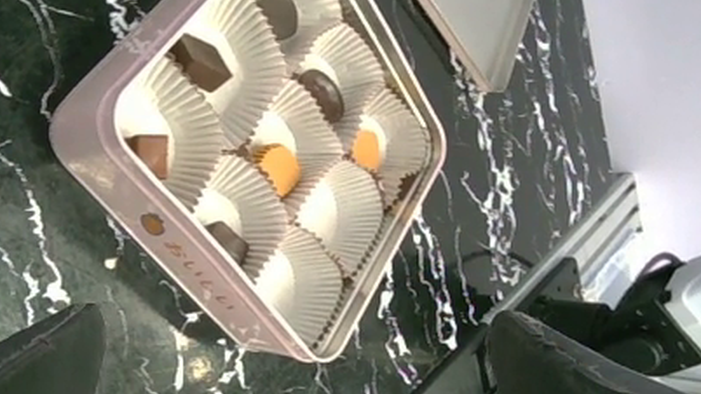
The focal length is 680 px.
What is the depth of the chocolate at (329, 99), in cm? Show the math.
Physical size ≈ 3.5 cm
Edges: (309, 71), (342, 117)
Size in pixels = √((342 - 309)² + (117 - 71)²) = 57 px
Depth = focal length · physical size / size in pixels = 680 · 3.5 / 57 = 41.8 cm
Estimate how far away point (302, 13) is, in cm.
39.8
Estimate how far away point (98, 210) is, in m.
0.330
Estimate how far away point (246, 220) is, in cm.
36.8
